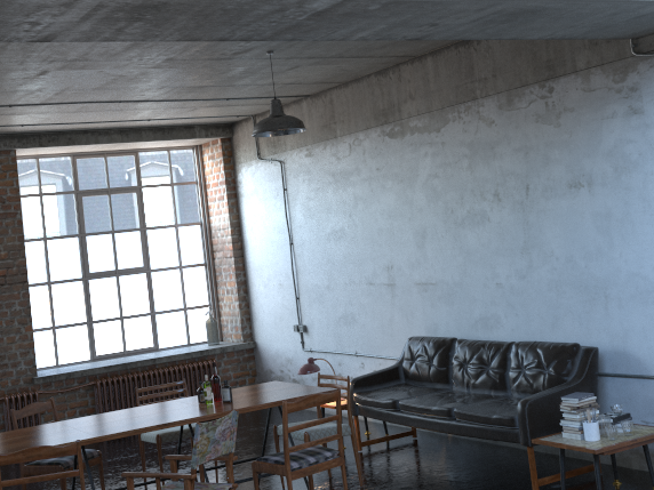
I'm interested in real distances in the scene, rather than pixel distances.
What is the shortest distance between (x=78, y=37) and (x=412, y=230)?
5.83 meters

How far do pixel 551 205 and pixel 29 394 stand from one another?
6911 millimetres

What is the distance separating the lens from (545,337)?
9271 mm

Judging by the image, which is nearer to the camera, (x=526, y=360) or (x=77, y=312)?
(x=526, y=360)

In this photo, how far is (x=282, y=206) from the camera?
13111 millimetres

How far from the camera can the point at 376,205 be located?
11.3 meters

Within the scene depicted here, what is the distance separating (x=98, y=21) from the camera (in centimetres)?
521

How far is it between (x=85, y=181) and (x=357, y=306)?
450cm

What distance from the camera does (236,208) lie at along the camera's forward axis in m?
14.2

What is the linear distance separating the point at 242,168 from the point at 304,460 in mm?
6827

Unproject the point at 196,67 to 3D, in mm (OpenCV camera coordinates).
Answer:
(-1245, -1685, 9506)

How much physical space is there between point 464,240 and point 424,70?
1783 mm

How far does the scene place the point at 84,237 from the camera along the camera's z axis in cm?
1380

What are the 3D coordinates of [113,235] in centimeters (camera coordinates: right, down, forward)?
(-297, -13, 1402)

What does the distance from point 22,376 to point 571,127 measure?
748cm

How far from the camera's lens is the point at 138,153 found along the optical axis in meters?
14.3

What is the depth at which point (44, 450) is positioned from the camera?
6.81 metres

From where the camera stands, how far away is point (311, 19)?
5831 millimetres

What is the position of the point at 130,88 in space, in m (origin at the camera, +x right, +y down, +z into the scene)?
(-2.01, -1.60, 10.21)

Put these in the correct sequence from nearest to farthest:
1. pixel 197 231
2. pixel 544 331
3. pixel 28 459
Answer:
pixel 28 459, pixel 544 331, pixel 197 231

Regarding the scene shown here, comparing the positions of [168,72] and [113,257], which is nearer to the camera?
[168,72]

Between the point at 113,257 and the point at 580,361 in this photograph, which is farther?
the point at 113,257

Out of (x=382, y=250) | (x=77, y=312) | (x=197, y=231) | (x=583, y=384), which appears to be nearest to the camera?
(x=583, y=384)
